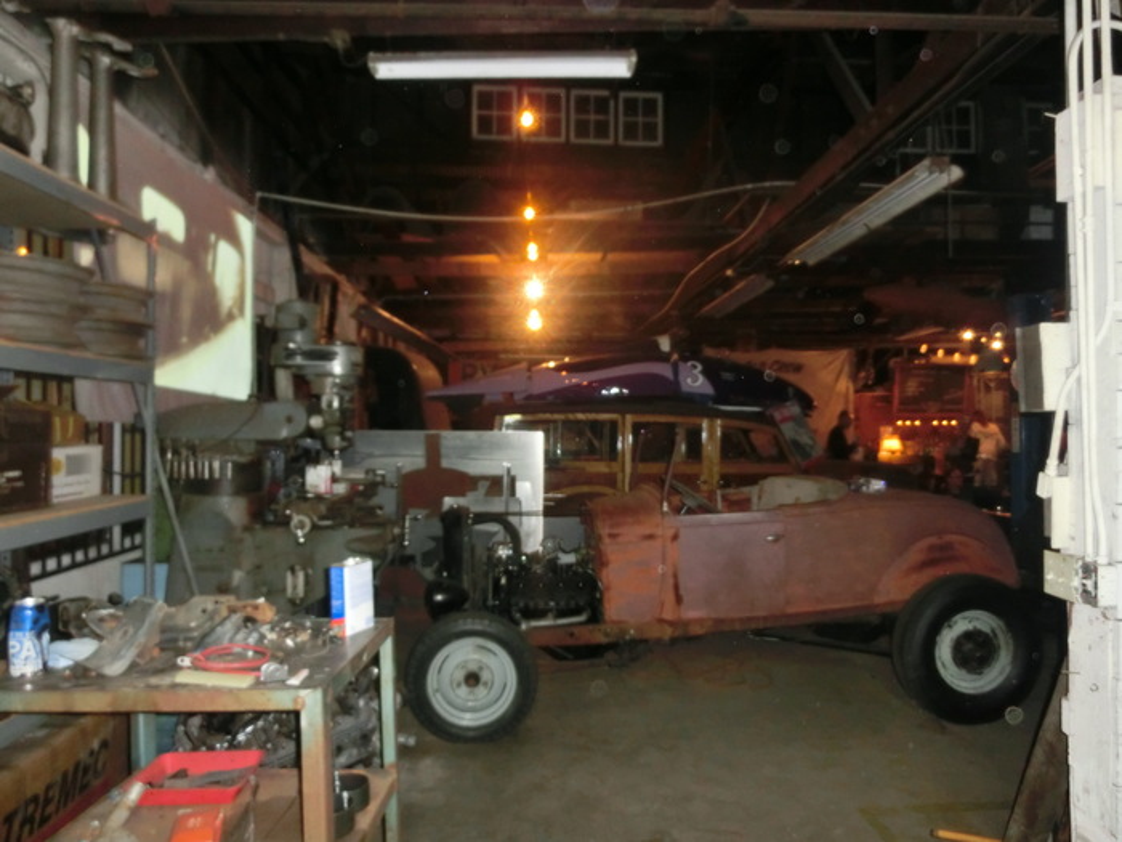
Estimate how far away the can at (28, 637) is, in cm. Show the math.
Edge pixels: (28, 596), (28, 677)
Real size ≈ 15.4 cm
Size in the image = 677 - 596 = 81 px
Focal length ≈ 780 px
Distance from the camera = focal length * real size / size in the image = 780 * 15.4 / 81 = 148.3 cm
